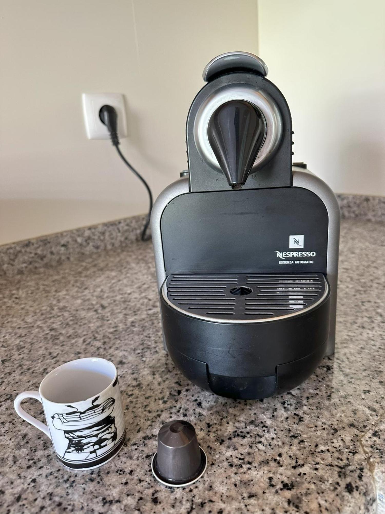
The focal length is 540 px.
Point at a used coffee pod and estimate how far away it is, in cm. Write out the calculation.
Position in the image: (178, 455)
Edges: (177, 420), (178, 486)
Size in the image = √((178 - 177)² + (486 - 420)²) = 66 px
True size ≈ 4.8 cm
Distance from the camera = focal length · true size / size in the image = 540 · 4.8 / 66 = 39.3 cm
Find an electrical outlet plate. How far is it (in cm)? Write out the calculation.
Position in the image: (94, 114)
Edges: (95, 93), (109, 137)
Size in the image = √((109 - 95)² + (137 - 93)²) = 46 px
True size ≈ 7.5 cm
Distance from the camera = focal length · true size / size in the image = 540 · 7.5 / 46 = 88.0 cm
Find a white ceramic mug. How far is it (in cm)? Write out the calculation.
Position in the image: (80, 411)
Edges: (68, 362), (93, 467)
Size in the image = √((93 - 68)² + (467 - 362)²) = 108 px
True size ≈ 8.0 cm
Distance from the camera = focal length · true size / size in the image = 540 · 8.0 / 108 = 40.0 cm
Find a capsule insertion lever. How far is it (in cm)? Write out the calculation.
Position in the image: (236, 138)
Edges: (235, 188), (237, 99)
Size in the image = √((237 - 235)² + (188 - 99)²) = 89 px
True size ≈ 7.0 cm
Distance from the camera = focal length · true size / size in the image = 540 · 7.0 / 89 = 42.5 cm
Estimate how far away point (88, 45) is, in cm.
83.2
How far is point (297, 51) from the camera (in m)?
1.019
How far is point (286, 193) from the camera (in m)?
0.476
